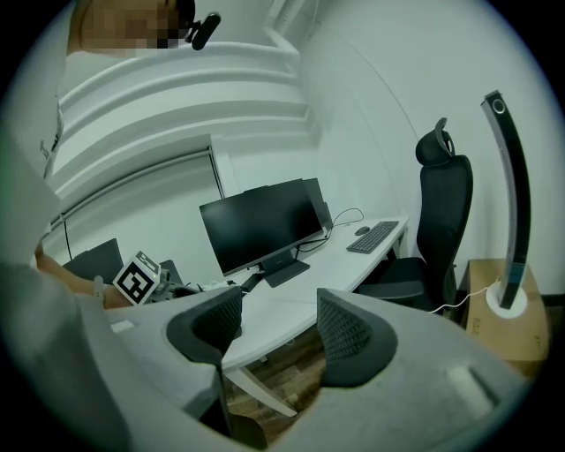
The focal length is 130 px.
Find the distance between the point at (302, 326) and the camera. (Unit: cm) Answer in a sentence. In this image, the depth of the point at (302, 326) is roughly 31.7 centimetres.
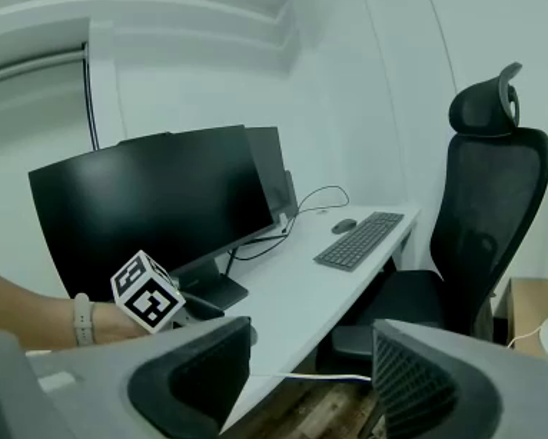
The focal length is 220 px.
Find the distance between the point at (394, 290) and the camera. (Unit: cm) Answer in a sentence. In this image, the depth of the point at (394, 290) is roughly 73.6 centimetres.
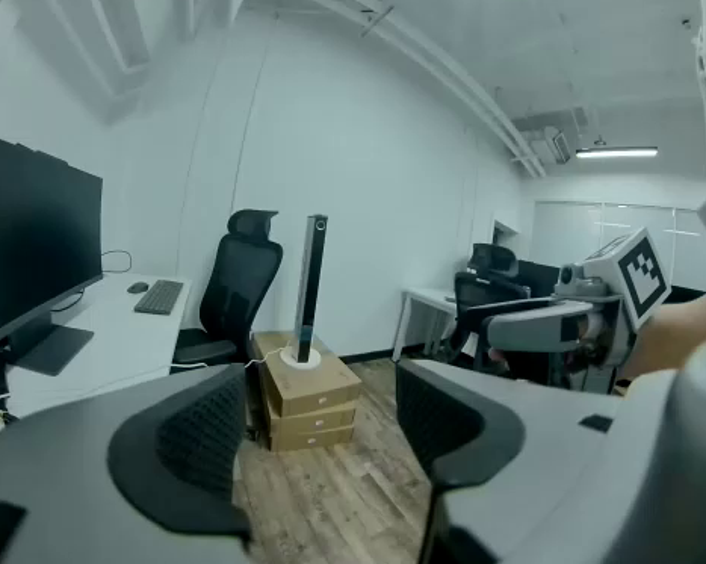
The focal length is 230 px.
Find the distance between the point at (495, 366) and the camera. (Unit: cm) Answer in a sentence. In this image, the depth of the point at (495, 366) is roughly 134.1 centimetres.
